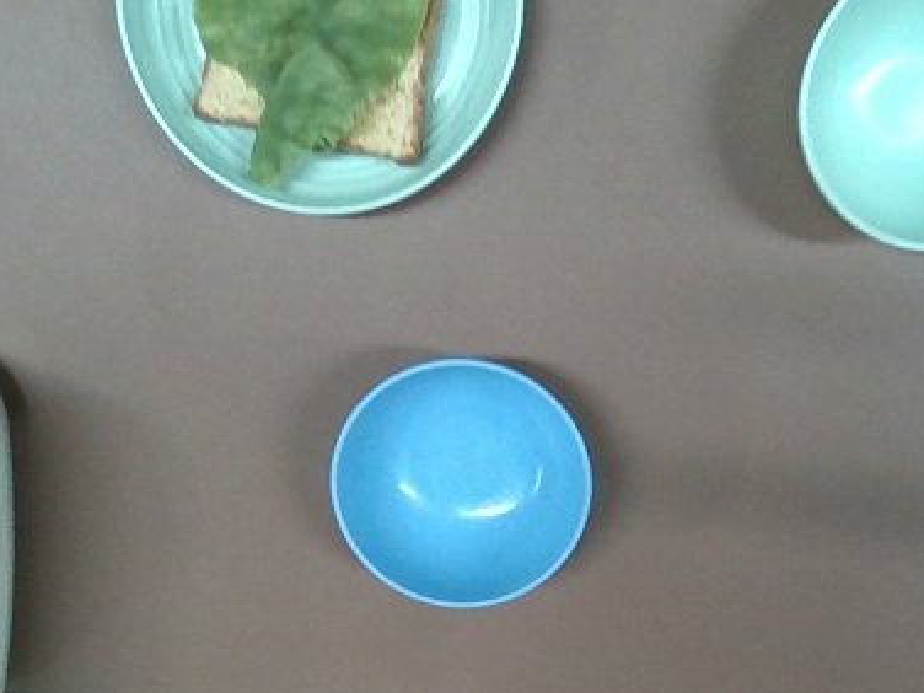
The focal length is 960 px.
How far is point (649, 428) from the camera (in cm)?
53.2
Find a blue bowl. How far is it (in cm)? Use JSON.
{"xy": [458, 465], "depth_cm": 53.8}
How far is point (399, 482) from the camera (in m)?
0.539
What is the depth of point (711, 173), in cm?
48.8
